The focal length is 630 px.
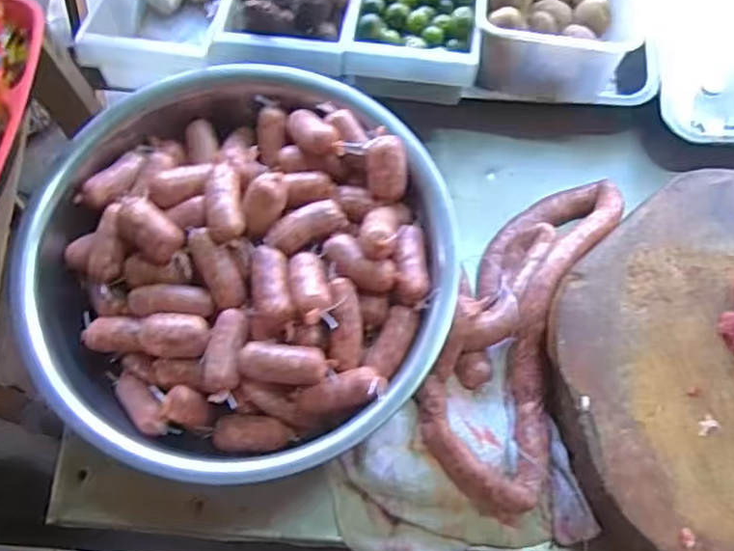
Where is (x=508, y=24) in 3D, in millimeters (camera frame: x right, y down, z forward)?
(136, -241, 630)

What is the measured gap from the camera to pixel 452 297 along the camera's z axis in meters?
0.534

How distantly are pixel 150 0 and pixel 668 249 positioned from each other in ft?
1.975

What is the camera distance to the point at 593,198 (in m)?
0.675

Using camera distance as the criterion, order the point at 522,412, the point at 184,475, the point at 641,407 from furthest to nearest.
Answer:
1. the point at 522,412
2. the point at 641,407
3. the point at 184,475

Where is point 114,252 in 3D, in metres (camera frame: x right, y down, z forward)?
(-0.226, -0.020, 0.554)

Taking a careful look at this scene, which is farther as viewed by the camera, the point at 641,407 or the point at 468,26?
the point at 468,26

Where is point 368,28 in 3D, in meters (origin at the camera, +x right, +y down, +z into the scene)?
(0.001, -0.243, 0.640)

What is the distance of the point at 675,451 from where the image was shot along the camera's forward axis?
51.7cm

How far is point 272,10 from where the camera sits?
2.025 feet

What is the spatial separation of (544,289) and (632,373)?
10.4cm

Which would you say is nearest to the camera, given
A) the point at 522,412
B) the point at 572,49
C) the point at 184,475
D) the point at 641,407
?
the point at 184,475

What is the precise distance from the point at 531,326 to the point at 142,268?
0.361 metres

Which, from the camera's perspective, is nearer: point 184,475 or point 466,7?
point 184,475

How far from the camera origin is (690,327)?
0.557m

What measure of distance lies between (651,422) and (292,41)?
474mm

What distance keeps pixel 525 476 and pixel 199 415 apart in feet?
0.963

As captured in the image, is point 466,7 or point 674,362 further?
point 466,7

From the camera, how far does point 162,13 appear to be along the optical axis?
28.61 inches

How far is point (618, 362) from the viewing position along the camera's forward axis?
21.40 inches

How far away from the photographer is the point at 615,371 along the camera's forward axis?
1.773 ft

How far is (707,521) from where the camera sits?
19.48 inches

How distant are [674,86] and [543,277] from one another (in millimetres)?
339
